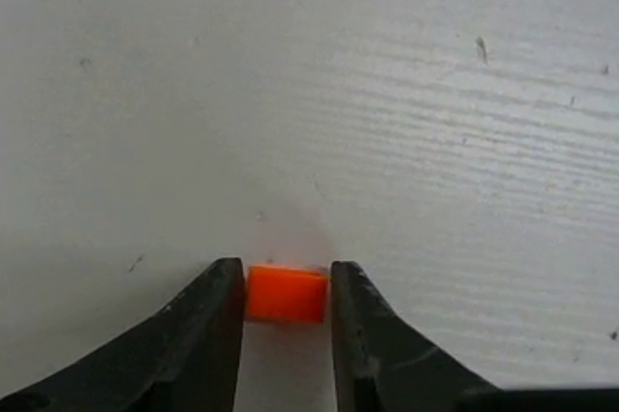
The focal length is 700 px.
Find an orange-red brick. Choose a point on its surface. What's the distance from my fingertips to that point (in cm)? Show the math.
Where the fingertips would meet: pixel (296, 275), depth ≈ 14.9 cm
Orange-red brick: pixel (286, 295), depth ≈ 15.0 cm
Ahead = object depth − fingertip depth = 15.0 − 14.9 = 0.1 cm
Right of the fingertips ≈ -0.2 cm
Down from the fingertips ≈ 0.4 cm
Straight-line distance = √(ahead² + right² + down²) = √(0.1² + (-0.2)² + 0.4²) = 0.5 cm
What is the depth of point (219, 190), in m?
0.154
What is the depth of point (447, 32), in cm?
16.0
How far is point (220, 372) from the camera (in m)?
0.120
